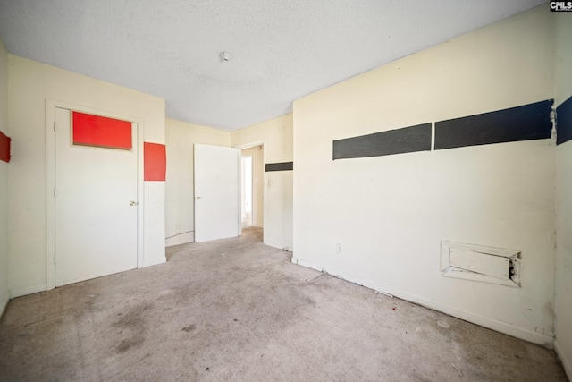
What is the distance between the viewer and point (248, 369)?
125 cm

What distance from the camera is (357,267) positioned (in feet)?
7.82

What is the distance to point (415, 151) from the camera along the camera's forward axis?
1.99 m

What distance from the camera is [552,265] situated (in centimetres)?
141

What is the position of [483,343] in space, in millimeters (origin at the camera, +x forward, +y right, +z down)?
(1465, 1471, 1141)

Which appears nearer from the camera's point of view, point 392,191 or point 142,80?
point 392,191

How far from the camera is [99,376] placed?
1.20m

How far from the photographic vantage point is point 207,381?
3.84 ft

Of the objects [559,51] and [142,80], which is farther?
[142,80]

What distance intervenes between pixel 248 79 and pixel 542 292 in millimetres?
3346

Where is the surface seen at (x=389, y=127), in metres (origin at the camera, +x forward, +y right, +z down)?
(2.15, 1.13, -0.70)

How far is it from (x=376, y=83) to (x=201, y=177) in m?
3.60

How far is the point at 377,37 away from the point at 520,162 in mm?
1549

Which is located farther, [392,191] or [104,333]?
[392,191]

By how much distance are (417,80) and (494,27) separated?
582 millimetres

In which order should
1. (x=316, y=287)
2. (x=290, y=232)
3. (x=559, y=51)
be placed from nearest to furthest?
(x=559, y=51) → (x=316, y=287) → (x=290, y=232)

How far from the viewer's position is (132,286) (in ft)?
7.52

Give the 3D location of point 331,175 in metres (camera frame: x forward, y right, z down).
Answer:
(2.65, 0.61, -0.20)

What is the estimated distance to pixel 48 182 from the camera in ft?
7.27

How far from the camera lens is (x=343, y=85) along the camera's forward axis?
98.3 inches

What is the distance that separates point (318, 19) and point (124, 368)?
285 centimetres

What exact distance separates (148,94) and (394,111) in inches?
131

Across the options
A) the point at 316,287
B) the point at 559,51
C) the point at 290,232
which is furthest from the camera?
the point at 290,232
